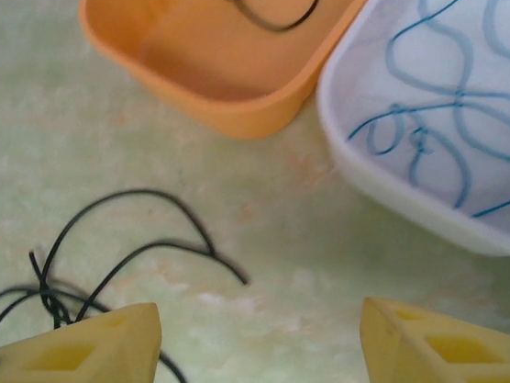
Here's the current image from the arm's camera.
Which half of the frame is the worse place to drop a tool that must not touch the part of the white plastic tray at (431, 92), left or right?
right
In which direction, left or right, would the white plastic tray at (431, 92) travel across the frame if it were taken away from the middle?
right
